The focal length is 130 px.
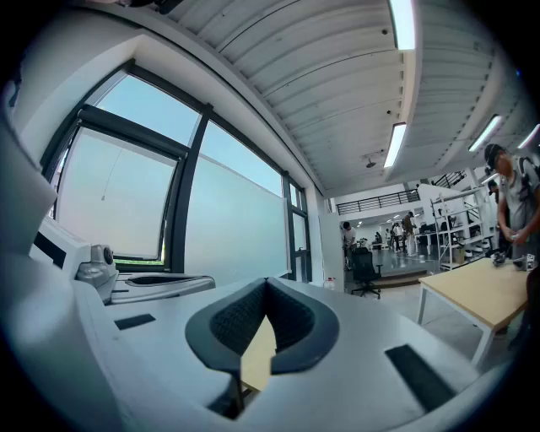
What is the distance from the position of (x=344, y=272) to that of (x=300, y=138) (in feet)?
9.066

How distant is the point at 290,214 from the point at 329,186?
224.3 centimetres

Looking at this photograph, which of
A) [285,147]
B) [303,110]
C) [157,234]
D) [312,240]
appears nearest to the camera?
[157,234]

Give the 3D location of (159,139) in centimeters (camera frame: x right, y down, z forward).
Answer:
(-76.6, -53.6, 65.5)

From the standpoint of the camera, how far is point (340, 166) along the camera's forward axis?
2.577m

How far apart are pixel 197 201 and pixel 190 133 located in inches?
24.36

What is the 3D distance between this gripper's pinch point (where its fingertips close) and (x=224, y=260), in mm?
1071

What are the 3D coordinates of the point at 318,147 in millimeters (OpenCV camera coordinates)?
(919, -1229, 2042)

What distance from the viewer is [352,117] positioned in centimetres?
134.5

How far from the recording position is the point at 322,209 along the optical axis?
3327 mm

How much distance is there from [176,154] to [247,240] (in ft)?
3.362

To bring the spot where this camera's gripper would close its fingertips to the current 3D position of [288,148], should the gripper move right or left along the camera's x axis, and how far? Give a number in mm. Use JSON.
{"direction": "right", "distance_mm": 336}

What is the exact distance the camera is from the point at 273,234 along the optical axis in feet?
5.752

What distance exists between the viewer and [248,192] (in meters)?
1.486

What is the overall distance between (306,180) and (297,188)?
0.316 meters

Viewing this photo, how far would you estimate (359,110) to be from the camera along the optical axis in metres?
1.212

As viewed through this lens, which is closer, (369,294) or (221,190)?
(221,190)

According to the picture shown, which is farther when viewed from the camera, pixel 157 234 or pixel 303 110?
pixel 303 110

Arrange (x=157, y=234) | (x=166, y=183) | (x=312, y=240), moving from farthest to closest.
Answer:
(x=312, y=240), (x=166, y=183), (x=157, y=234)

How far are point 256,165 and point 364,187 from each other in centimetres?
324.3

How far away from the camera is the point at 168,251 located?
0.652m

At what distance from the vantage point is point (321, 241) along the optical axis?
256.7 cm

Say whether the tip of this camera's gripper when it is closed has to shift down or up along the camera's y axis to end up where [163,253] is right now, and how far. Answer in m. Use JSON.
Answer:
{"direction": "down", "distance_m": 0.189}

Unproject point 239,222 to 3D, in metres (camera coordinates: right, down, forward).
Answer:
(-0.290, 0.072, 1.283)

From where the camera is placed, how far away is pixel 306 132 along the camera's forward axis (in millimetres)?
1729

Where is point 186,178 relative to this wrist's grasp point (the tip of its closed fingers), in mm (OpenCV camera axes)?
(-559, -313, 683)

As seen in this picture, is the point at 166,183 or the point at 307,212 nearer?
the point at 166,183
